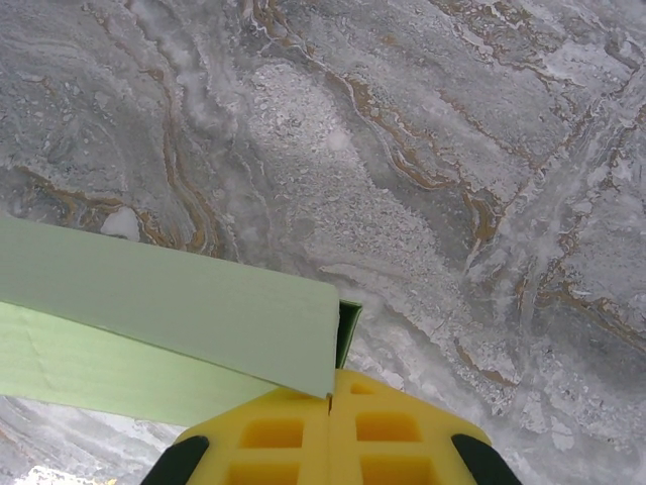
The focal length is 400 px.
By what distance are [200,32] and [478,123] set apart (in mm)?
176

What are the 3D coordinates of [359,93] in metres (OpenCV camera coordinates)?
(0.021, -0.089, 0.234)

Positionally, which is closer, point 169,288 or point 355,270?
point 169,288

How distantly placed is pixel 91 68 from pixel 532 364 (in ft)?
0.979

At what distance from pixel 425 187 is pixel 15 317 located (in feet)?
0.630

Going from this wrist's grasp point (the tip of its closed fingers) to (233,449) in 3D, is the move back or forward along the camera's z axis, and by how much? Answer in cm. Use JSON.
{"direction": "back", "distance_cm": 3.2}

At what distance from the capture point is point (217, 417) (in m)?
0.071

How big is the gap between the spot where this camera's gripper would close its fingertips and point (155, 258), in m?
0.059

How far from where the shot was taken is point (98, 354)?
3.77 inches

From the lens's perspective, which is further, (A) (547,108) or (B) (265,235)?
(A) (547,108)

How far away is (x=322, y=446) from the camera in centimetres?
6.1

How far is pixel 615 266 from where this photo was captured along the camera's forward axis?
0.725 ft

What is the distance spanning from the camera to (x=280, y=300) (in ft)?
0.335

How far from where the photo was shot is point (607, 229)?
22.5cm

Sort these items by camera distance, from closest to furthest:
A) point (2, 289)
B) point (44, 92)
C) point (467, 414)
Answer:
point (2, 289) → point (467, 414) → point (44, 92)

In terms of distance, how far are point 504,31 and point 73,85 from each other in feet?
0.863

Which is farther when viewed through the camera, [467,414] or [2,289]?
[467,414]

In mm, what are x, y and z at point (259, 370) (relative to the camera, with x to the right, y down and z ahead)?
(-13, 26, 81)

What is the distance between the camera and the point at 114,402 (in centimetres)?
10.4

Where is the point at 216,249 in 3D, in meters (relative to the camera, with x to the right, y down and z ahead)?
(-0.058, 0.003, 0.212)

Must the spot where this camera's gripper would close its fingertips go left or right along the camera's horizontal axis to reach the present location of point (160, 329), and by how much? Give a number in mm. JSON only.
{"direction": "left", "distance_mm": 37}

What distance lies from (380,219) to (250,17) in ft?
0.484

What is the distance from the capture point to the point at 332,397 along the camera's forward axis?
7.7 cm

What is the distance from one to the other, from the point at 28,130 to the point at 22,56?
0.156 feet

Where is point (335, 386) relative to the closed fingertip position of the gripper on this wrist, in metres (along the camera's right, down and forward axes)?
(0.001, -0.005, -0.011)

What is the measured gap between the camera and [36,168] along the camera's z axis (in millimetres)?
215

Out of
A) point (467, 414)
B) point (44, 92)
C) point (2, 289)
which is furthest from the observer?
point (44, 92)
